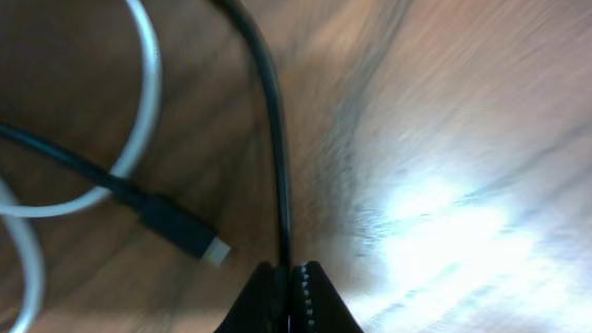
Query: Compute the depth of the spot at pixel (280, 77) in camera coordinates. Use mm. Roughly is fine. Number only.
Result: 96
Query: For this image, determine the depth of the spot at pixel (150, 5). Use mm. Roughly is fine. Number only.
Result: 91
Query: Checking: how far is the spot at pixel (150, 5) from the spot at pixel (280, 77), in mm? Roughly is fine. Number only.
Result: 40
